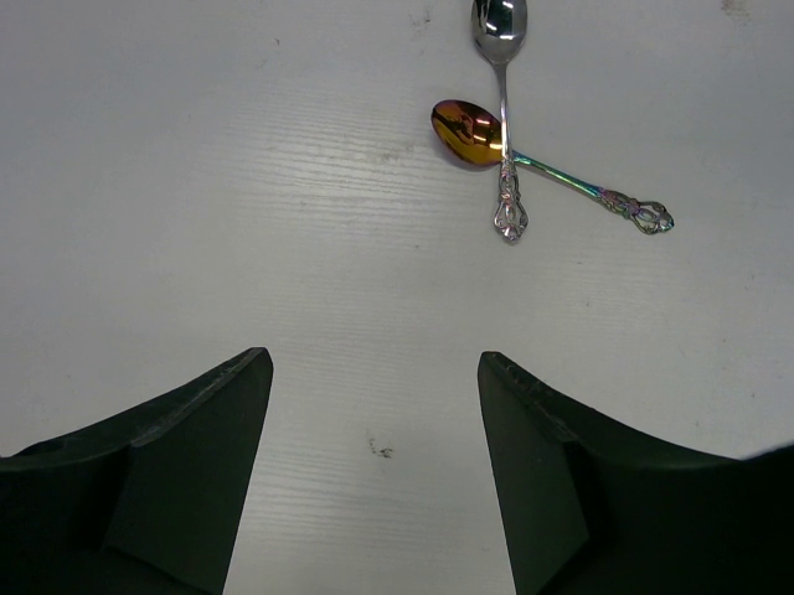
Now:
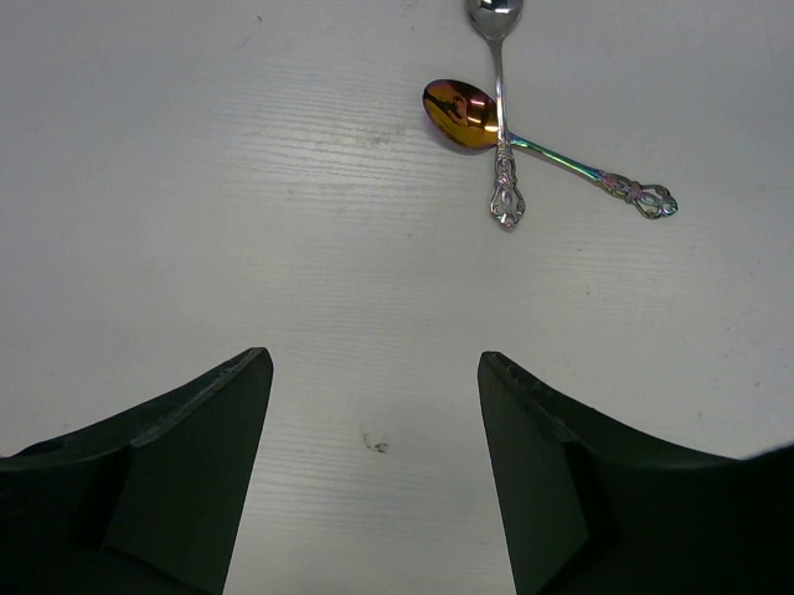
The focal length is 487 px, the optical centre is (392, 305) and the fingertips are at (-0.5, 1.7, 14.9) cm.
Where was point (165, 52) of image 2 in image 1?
[186, 71]
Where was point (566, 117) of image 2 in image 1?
[567, 136]
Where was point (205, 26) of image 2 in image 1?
[225, 47]
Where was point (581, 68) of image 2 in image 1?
[581, 91]
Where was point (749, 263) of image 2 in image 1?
[744, 278]
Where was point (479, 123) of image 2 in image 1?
[484, 141]
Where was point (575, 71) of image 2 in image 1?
[575, 94]
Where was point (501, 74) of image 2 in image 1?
[505, 96]
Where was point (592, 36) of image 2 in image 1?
[591, 62]
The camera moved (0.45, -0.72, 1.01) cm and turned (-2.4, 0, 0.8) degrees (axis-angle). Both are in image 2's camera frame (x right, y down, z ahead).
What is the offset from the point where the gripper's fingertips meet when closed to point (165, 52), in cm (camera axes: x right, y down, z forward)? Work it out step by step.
In image 1: (186, 71)
Lens distortion: small, but there's too little parallax to triangulate reliably
Estimated depth ≈ 28.6 cm
Right of the camera ≈ -13.5 cm
Down from the camera ≈ -15.1 cm
From the fingertips = (right, down, depth) - fingertips = (-13.5, -15.1, 28.6) - (-0.5, 1.7, 14.9) = (-13.0, -16.8, 13.7) cm
Between the fingers? no
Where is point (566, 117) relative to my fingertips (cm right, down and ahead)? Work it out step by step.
In image 1: (567, 136)
Lens distortion: small
Corrected for the turn = (567, 136) rotated by (2.4, 0, -0.8) degrees = (567, 110)
Parallax in y = 110 - 117 = -7 px, too small to triangulate
Estimated depth ≈ 28.5 cm
Right of the camera ≈ 10.3 cm
Down from the camera ≈ -11.1 cm
From the fingertips = (right, down, depth) - fingertips = (10.3, -11.1, 28.5) - (-0.5, 1.7, 14.9) = (10.8, -12.8, 13.6) cm
Between the fingers? no
